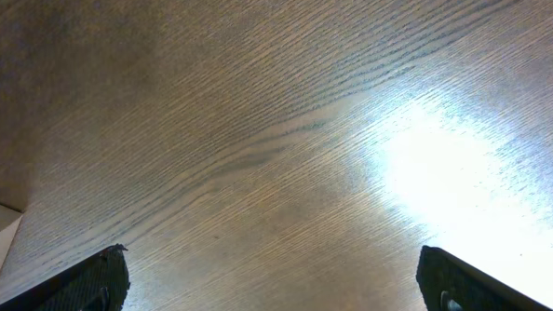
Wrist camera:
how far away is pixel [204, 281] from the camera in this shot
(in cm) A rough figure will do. That's 27 centimetres.
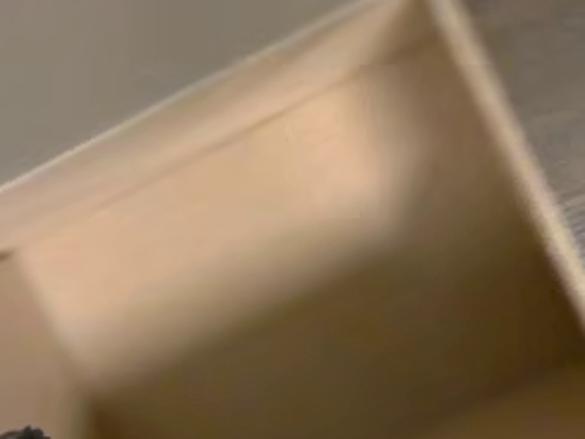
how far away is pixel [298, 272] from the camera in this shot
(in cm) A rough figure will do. That's 30 centimetres.
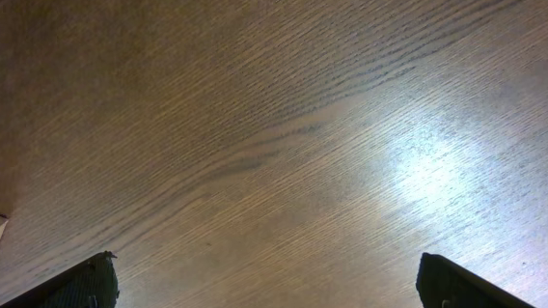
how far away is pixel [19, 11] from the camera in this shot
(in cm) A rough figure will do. That's 18 centimetres.
